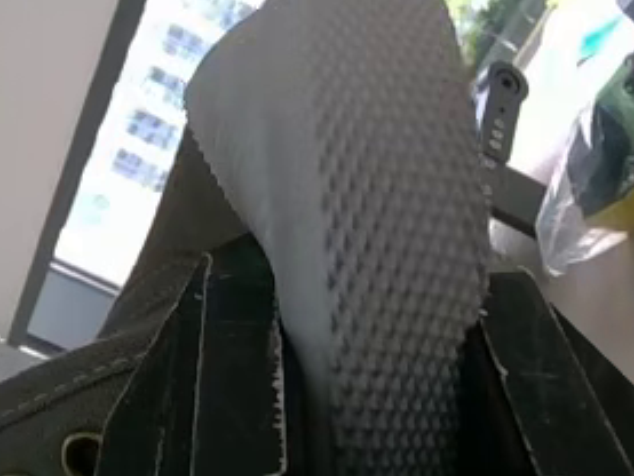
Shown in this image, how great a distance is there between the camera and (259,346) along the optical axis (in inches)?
2.59

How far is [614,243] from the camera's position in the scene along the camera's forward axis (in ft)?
1.820

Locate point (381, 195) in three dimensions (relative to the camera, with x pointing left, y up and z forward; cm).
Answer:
(-0.5, 0.3, 7.0)

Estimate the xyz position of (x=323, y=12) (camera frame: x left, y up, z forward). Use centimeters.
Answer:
(-0.1, 2.0, 7.8)

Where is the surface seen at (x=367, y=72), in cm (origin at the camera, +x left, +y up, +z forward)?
(-0.4, 1.4, 7.5)

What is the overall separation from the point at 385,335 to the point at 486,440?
0.034ft

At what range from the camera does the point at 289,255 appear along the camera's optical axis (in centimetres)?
7.1

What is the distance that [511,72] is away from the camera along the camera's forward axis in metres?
0.779

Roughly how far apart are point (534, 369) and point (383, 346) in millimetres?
11

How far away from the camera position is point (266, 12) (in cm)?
8.3

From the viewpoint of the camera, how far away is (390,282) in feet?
0.227

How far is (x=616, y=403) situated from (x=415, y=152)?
2.4 cm

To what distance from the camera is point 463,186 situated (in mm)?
73

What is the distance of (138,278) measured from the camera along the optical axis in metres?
0.120

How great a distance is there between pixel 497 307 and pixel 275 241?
0.018m

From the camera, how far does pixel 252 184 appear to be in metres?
0.078
